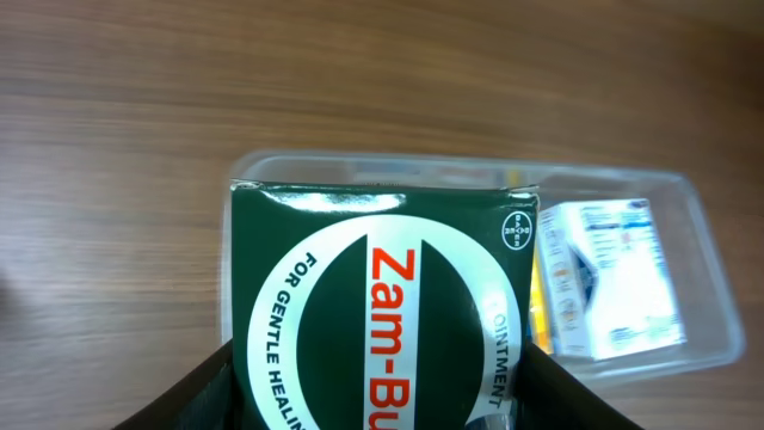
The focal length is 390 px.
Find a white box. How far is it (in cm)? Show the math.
Pixel: (611, 300)
Opposite edges: (595, 201), (621, 355)
Size in pixels = √((621 − 595)² + (355 − 201)²) = 156 px
Physical size ≈ 10.5 cm
Distance from the camera = focal length × physical size ÷ size in pixels = 390 × 10.5 ÷ 156 = 26.2 cm
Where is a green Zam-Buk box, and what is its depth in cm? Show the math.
Pixel: (380, 270)
Opposite edges: (233, 304), (527, 313)
Size in pixels = √((527 − 233)² + (313 − 304)²) = 294 px
Physical size ≈ 5.6 cm
Distance from the camera = focal length × physical size ÷ size in pixels = 390 × 5.6 ÷ 294 = 7.4 cm
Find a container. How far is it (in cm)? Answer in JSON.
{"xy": [568, 183], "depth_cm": 37.8}
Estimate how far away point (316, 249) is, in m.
0.07
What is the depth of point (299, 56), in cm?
33.2
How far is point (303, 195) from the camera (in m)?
0.07
